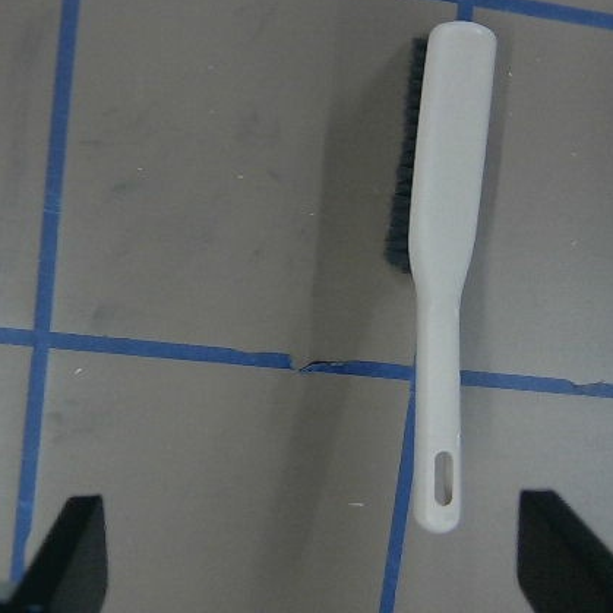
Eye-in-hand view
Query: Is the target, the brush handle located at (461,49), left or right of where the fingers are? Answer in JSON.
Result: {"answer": "right"}
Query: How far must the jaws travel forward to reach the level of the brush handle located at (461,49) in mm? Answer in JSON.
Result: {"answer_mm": 223}
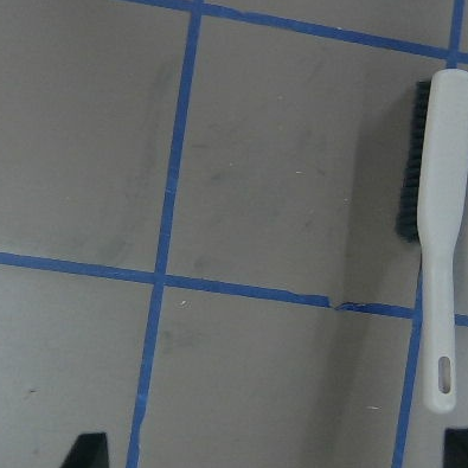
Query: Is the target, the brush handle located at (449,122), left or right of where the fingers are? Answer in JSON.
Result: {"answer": "right"}
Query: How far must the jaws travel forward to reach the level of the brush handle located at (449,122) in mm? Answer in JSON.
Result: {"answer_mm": 318}
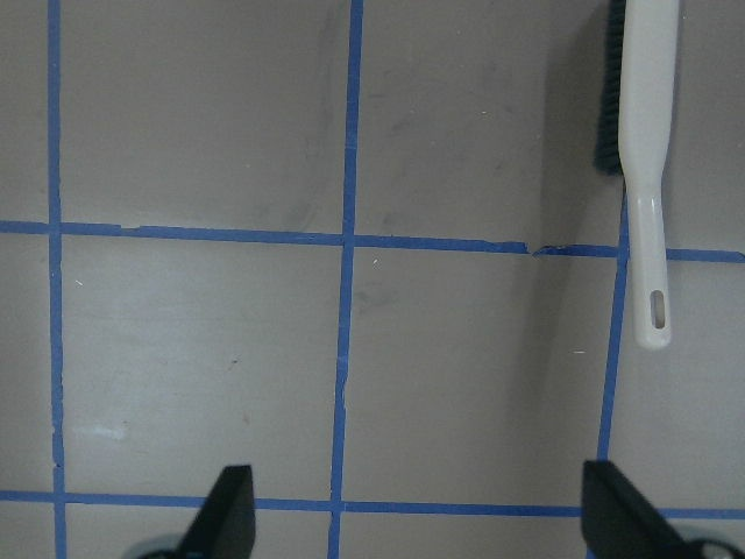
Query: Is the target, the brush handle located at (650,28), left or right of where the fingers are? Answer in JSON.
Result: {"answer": "right"}
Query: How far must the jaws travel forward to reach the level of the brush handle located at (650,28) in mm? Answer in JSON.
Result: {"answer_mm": 255}
